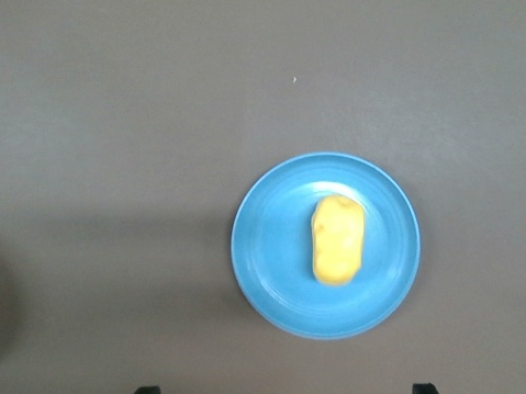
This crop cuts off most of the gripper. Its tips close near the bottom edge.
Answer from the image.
I want to touch the light-blue plate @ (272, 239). How should I move, in my own frame in centimeters? Round it. 3 cm left, 2 cm up and 31 cm forward, gripper frame.
To get the tool pointing straight at the yellow potato, which way do I go and by how much in centimeters? Round it. 4 cm right and 5 cm up should do it.
how far ahead of the gripper tips is the yellow potato along its axis
Measure in centimeters. Round it. 27 cm along the approach axis.
